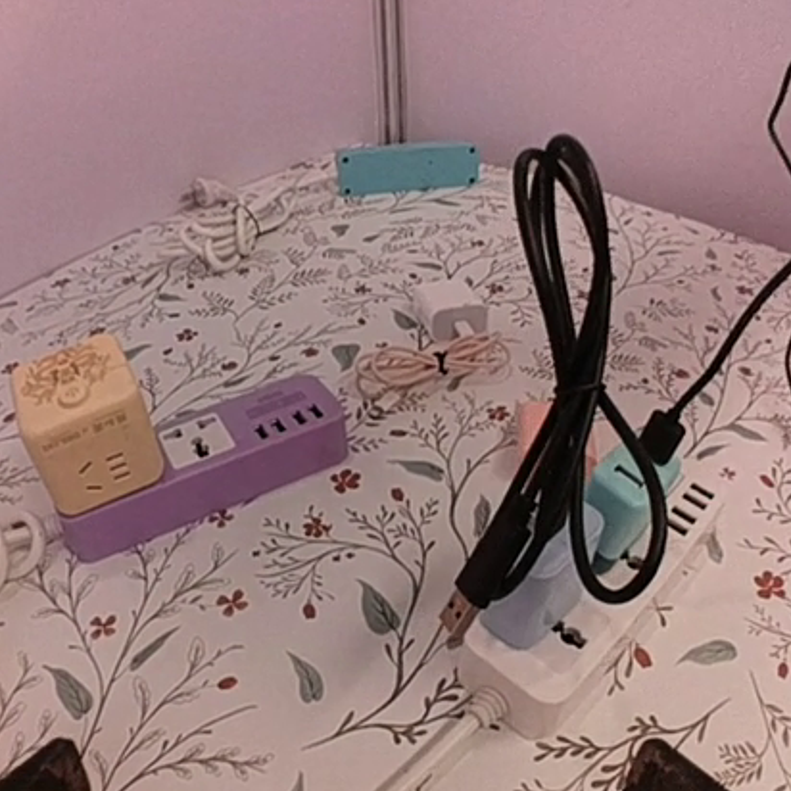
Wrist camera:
If the arms must not cross, with one working from the image's left and the other from its right, which object goes to the right arm, the light blue plug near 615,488 or the purple power strip near 235,450? the light blue plug
If the purple power strip near 235,450 and the light blue plug swapped places, which way would the light blue plug have to move across the image, right or left? left
A caption banner slides in from one edge of the photo. From which edge, bottom or top, must it come to cover the purple power strip near 235,450 before the white power strip near 546,680? top
Going by the picture, should the white power strip near 546,680 be shifted right or left to make it less off-centre? left
If the camera pans steadily, which direction, left or right, makes the white power strip near 546,680 drop out of view soonest? left
